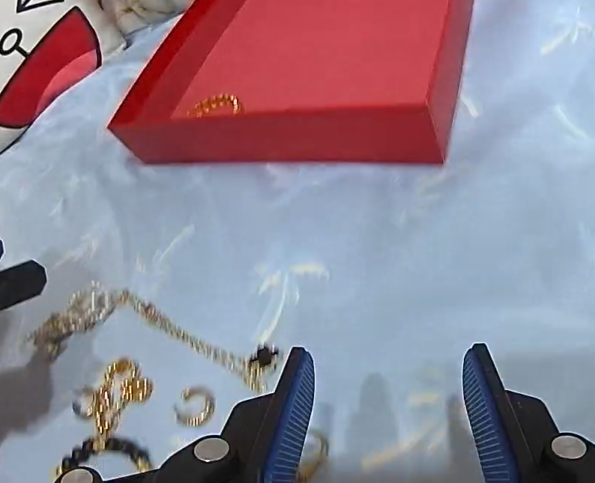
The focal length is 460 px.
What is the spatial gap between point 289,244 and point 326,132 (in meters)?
0.06

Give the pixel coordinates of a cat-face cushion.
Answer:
[3,51]

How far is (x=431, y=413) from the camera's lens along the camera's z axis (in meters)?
0.16

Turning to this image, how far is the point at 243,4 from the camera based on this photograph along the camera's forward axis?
433 millimetres

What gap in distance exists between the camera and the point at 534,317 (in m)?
0.16

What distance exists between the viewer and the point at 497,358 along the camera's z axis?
0.16 metres

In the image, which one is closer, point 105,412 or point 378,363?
point 378,363

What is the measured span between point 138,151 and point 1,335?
17.3 cm

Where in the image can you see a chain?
(159, 324)

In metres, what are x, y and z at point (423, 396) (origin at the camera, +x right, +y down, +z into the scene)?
(0.046, 0.058, 0.162)

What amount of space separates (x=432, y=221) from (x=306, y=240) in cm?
6.4

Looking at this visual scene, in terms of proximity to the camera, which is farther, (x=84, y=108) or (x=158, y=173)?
(x=84, y=108)

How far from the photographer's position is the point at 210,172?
31.2cm

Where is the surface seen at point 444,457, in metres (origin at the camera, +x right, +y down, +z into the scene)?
(0.049, 0.076, 0.144)

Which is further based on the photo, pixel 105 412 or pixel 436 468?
pixel 105 412

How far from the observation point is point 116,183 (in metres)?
0.35

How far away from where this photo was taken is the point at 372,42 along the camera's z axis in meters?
0.32

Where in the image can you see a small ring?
(197, 403)

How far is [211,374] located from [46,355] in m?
0.13

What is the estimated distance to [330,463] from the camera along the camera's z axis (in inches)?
6.23
